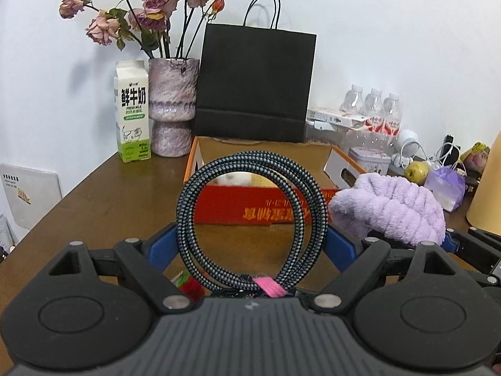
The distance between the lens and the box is 37.7 centimetres.
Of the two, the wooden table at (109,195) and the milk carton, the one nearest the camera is the wooden table.
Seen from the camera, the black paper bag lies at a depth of 56.5 centimetres.
